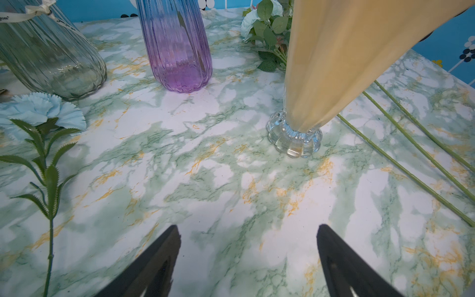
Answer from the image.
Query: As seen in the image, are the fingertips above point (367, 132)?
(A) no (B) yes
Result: A
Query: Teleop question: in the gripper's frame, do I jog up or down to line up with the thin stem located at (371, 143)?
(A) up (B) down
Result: B
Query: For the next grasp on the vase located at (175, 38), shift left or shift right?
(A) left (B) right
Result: A
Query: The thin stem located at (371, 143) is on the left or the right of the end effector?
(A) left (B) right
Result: B
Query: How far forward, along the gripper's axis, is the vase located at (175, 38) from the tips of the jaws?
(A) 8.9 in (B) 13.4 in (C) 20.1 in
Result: A
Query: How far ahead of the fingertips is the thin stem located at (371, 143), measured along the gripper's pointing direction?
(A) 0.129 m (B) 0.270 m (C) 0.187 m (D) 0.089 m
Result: C
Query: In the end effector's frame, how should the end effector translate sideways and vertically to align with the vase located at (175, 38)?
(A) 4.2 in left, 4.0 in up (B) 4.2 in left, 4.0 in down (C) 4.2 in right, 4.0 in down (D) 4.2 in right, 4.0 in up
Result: A
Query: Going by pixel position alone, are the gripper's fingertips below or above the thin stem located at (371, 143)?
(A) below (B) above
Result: A
